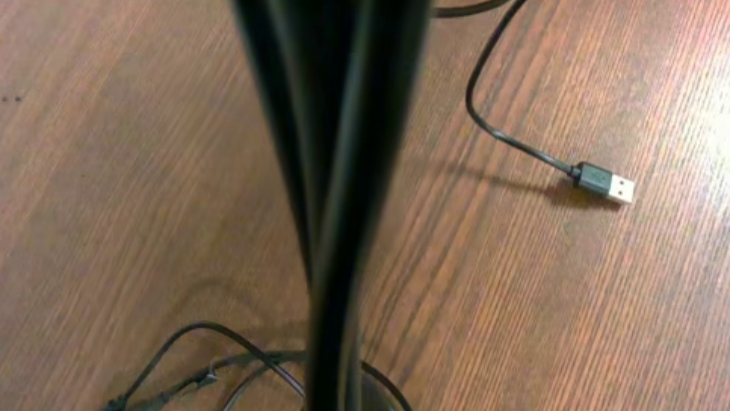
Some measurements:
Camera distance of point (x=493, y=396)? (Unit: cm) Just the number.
22.9
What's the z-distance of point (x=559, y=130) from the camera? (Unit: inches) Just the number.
10.4
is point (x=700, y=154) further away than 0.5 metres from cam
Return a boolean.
False
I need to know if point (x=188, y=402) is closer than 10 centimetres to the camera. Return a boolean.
False
